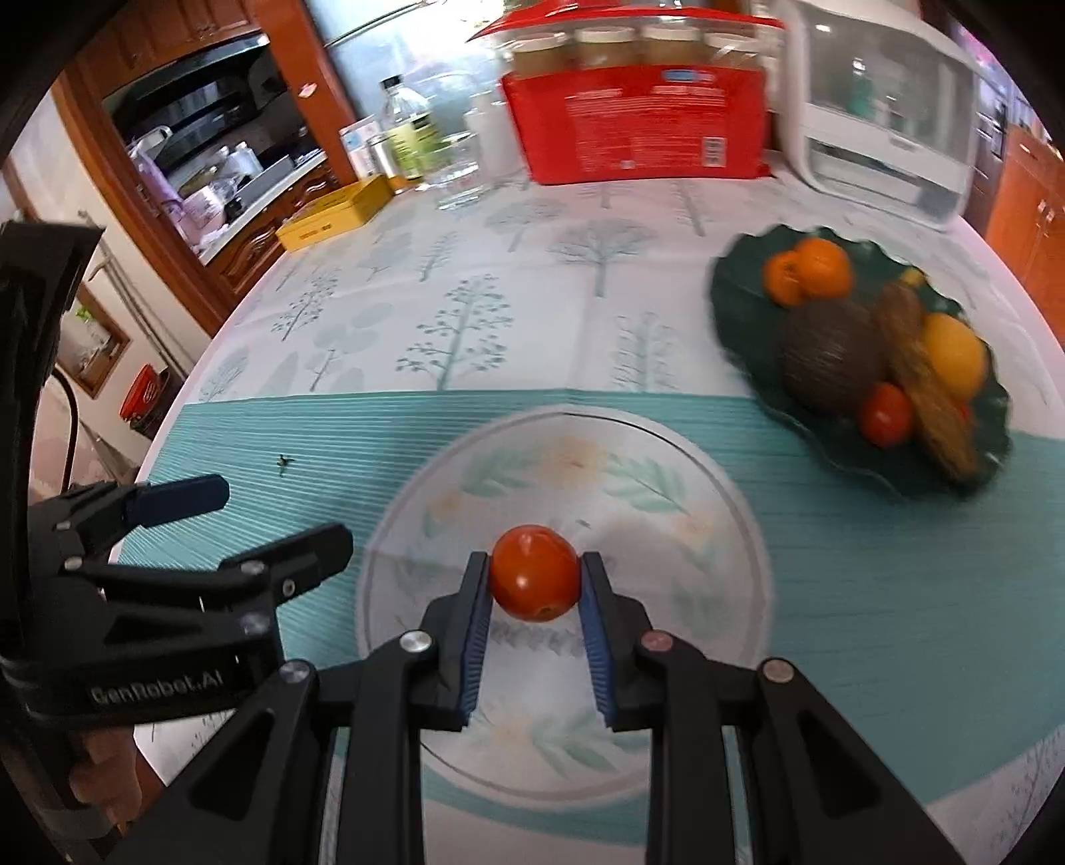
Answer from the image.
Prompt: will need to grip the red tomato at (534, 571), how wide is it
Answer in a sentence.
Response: A gripper closing on the red tomato at (534, 571) needs an opening of about 0.025 meters.

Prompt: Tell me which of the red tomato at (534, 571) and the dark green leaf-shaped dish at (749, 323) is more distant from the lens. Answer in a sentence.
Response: As for the red tomato at (534, 571) and the dark green leaf-shaped dish at (749, 323), the farther away is the dark green leaf-shaped dish.

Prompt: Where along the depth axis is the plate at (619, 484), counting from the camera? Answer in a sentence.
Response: Looking through the camera, the plate at (619, 484) is about 0.198 meters away.

